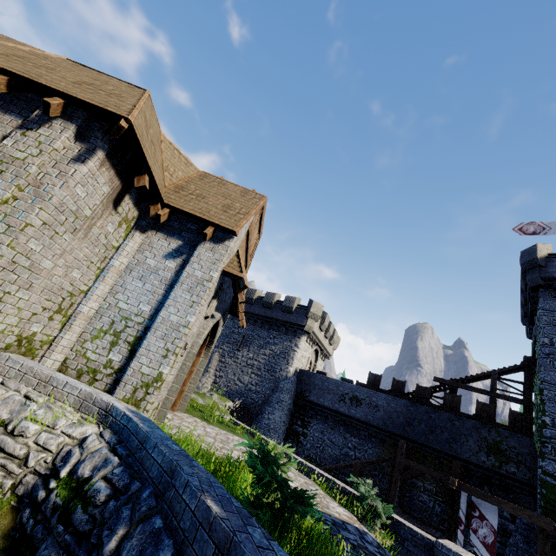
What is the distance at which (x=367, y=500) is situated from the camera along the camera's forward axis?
8125mm

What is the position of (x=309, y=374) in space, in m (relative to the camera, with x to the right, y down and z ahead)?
(3.13, 9.56, 27.44)

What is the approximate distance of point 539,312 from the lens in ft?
63.2

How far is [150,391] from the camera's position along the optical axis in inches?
281

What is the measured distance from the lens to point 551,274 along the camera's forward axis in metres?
19.5

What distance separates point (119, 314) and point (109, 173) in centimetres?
379

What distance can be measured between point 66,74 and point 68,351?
7456 millimetres

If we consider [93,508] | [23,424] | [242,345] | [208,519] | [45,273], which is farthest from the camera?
[242,345]

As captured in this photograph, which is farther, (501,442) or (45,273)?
(501,442)

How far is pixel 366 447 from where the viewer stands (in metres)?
22.3

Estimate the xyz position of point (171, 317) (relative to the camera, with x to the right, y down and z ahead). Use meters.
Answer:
(-3.02, 1.12, 7.88)

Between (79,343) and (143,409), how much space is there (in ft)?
8.45

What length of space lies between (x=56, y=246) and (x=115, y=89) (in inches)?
197

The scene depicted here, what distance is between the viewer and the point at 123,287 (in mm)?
8211

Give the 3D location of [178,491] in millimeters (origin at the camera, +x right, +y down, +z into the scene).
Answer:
(-1197, 2567, 3346)

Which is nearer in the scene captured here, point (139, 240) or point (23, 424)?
point (23, 424)

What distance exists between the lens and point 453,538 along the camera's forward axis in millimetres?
16703

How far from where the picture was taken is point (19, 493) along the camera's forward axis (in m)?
4.34

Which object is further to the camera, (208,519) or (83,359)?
(83,359)

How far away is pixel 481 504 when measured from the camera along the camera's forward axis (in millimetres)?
14234

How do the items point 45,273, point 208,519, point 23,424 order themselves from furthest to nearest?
point 45,273
point 23,424
point 208,519

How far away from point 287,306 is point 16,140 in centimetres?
2526

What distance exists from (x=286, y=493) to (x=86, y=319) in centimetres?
685
